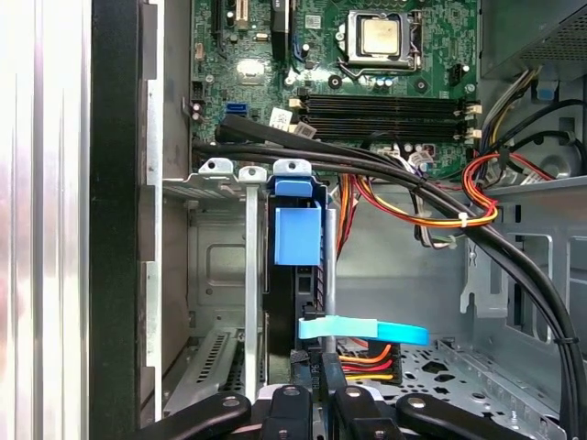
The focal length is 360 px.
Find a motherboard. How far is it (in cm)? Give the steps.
Pixel: (347, 72)
Endpoints: (192, 88), (475, 88)
Apparent size = 475 - 192 = 283 px
True size ≈ 24.2 cm
Depth = focal length * true size / apparent size = 360 * 24.2 / 283 = 30.8 cm
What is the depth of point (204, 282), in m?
0.312
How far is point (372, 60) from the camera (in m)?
0.305
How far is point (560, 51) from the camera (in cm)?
27.4
